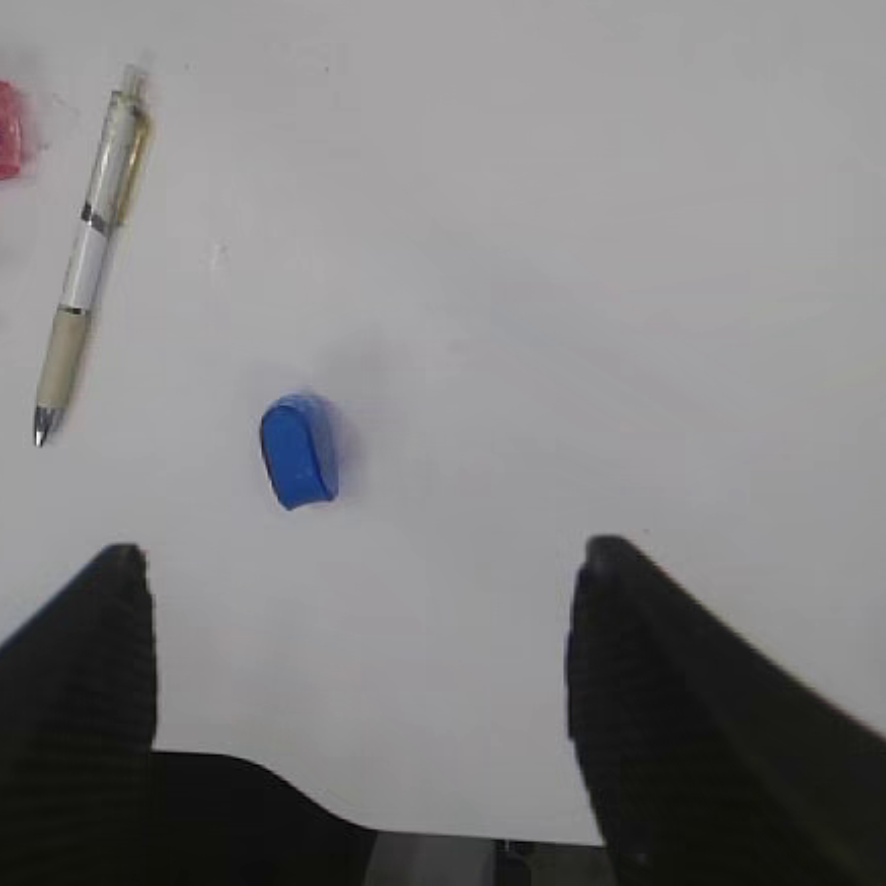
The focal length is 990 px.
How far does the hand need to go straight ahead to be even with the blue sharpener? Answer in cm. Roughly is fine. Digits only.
20
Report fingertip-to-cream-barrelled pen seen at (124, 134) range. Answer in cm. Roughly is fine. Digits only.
29
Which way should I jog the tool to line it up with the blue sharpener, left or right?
left
